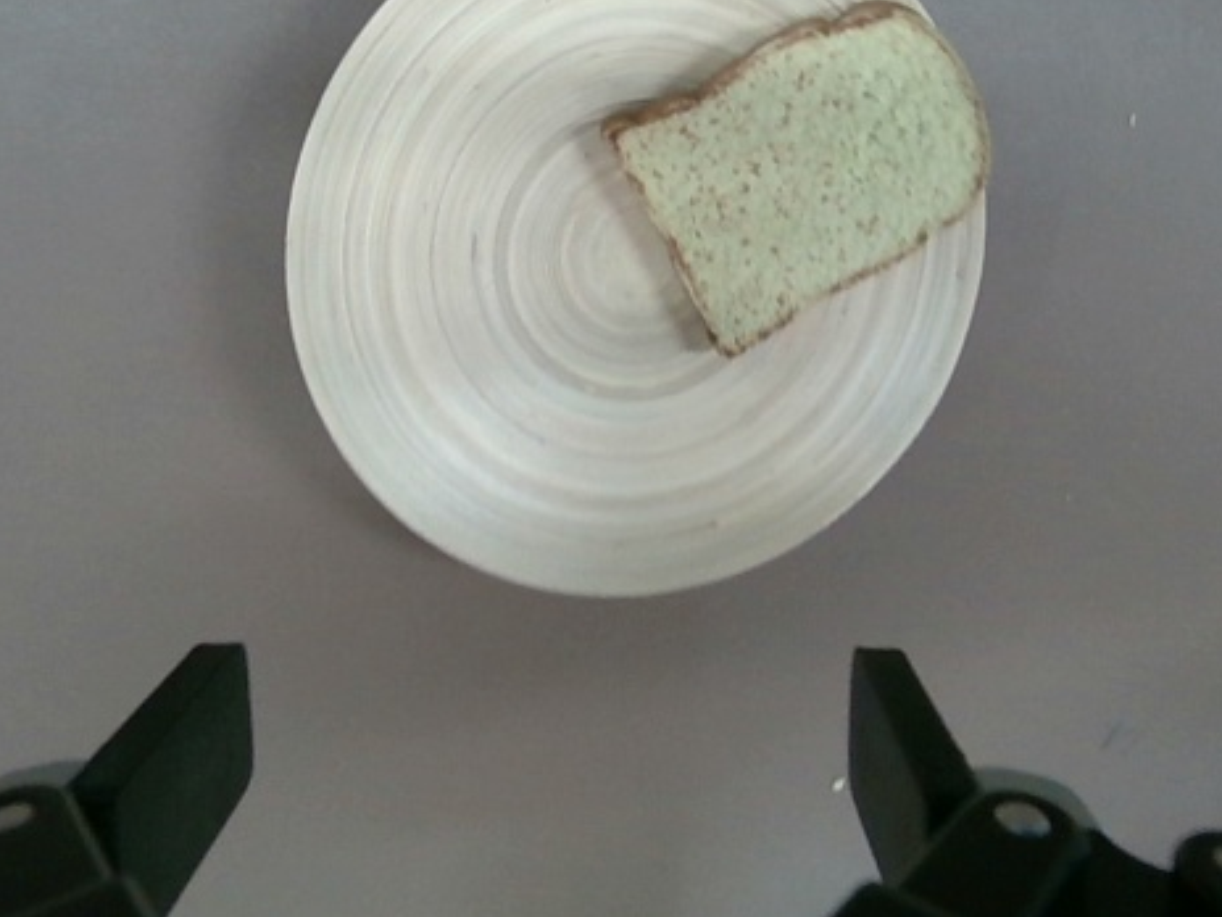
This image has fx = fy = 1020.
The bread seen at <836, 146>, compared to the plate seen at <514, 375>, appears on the right side in the image.
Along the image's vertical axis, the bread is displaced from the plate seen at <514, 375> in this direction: up.
